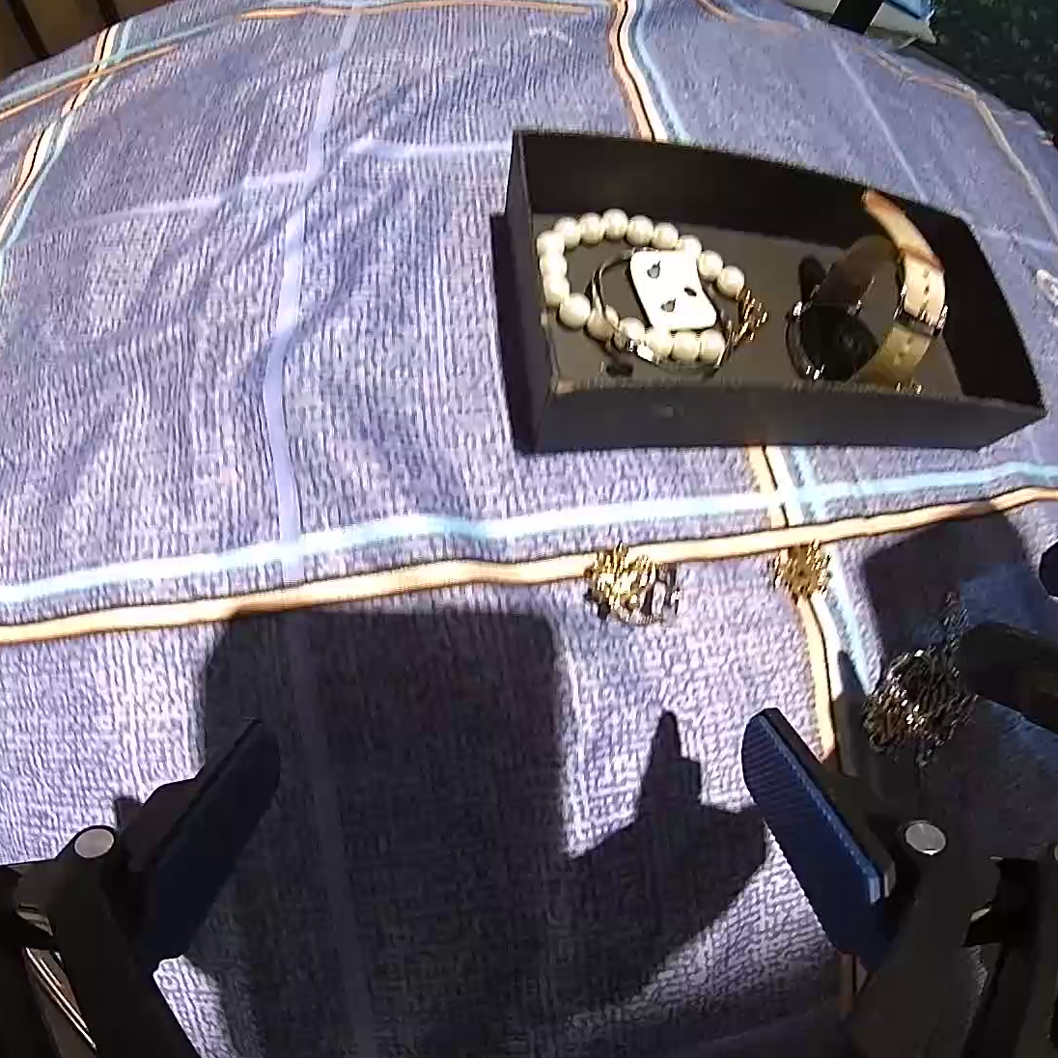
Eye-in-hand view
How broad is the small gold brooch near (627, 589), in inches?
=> 0.8 inches
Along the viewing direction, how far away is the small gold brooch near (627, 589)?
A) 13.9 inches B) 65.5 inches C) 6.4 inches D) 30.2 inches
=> C
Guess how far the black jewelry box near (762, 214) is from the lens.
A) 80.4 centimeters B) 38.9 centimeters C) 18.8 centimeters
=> C
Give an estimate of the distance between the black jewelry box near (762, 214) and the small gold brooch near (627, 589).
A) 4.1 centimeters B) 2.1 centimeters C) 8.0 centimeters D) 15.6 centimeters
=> D
